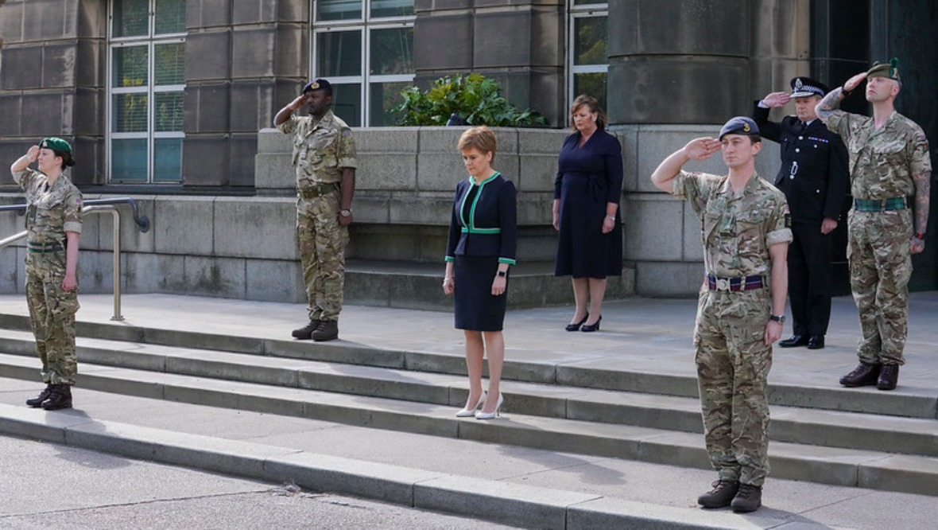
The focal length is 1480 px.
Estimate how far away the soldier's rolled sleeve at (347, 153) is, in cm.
1247.7
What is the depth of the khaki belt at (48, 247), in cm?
1081.2
